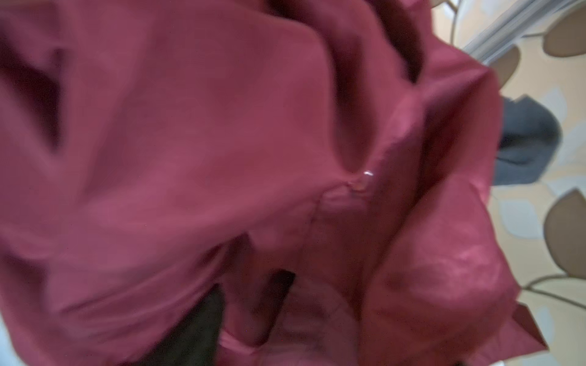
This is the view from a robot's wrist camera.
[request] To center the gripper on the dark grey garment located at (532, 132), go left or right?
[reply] right
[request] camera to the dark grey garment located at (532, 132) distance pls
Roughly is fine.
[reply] approximately 7 inches
